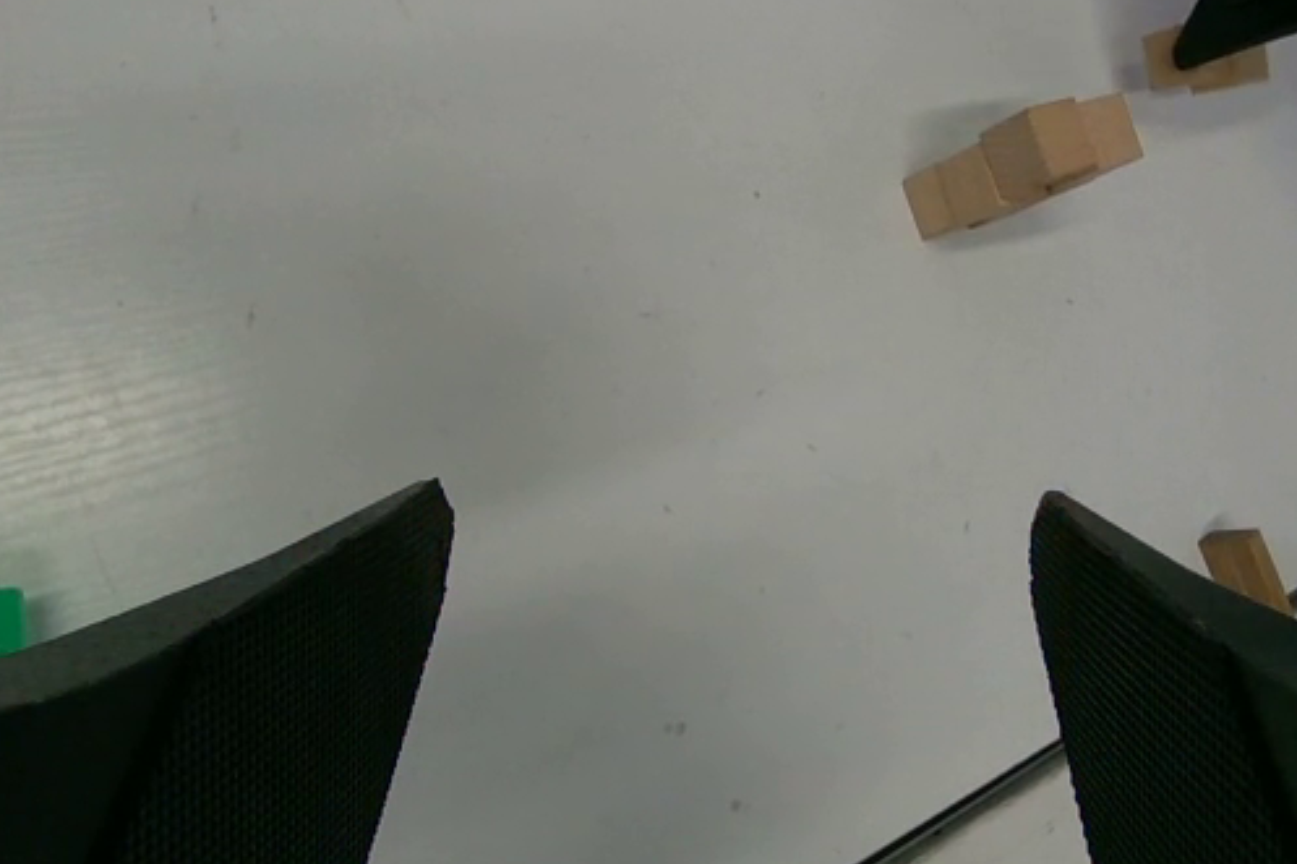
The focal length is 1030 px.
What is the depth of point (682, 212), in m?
0.426
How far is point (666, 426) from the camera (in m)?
0.408
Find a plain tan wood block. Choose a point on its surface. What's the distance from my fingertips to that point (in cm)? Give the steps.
Where the fingertips would meet: at (733, 504), depth: about 14.9 cm
Plain tan wood block: at (1110, 126), depth: about 43.2 cm
Forward = object depth - fingertip depth = 43.2 - 14.9 = 28.3 cm
Right of the fingertips: about 14.9 cm
Down from the fingertips: about -12.6 cm
Total distance = sqrt(forward^2 + right^2 + down^2) = sqrt(28.3^2 + 14.9^2 + (-12.6)^2) = 34.4 cm
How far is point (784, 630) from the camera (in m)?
0.420
